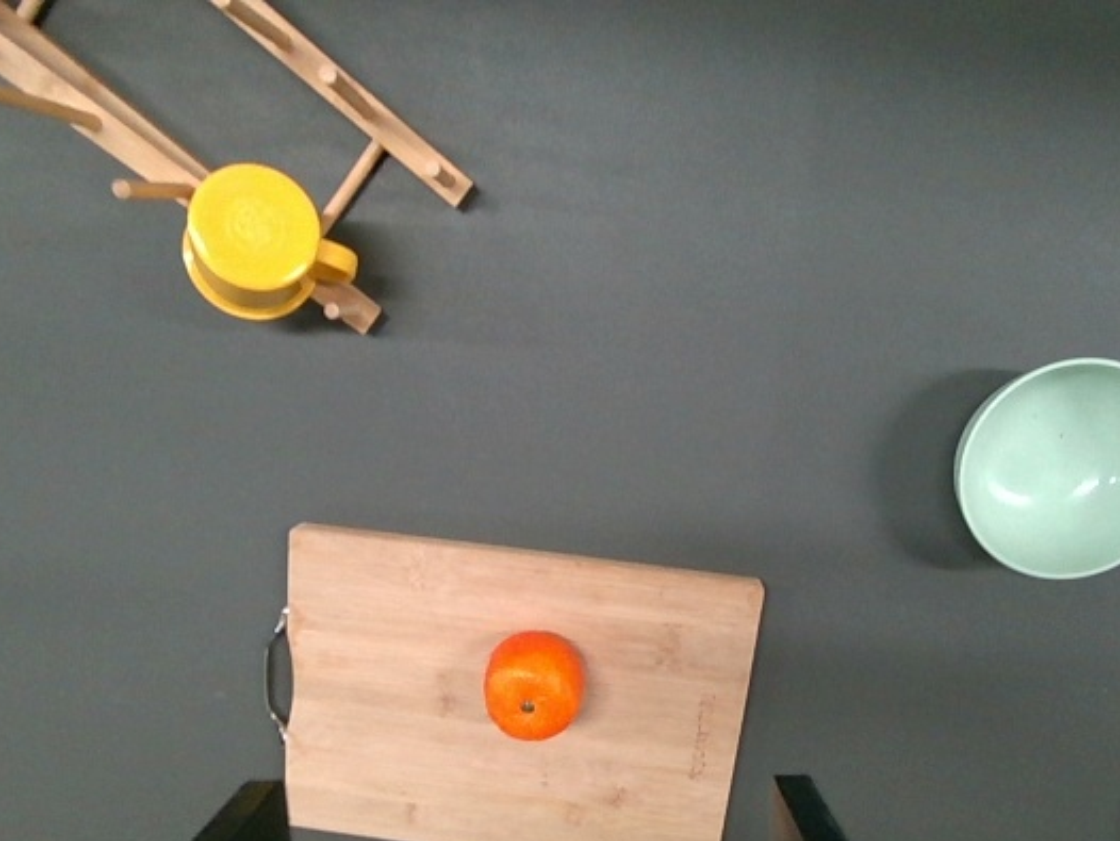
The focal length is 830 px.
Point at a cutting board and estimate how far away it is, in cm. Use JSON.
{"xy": [397, 754], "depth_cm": 61.0}
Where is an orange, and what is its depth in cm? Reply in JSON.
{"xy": [533, 675], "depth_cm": 52.9}
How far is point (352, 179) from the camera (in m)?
0.52
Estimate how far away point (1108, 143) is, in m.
0.50
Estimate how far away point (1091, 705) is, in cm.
57.9
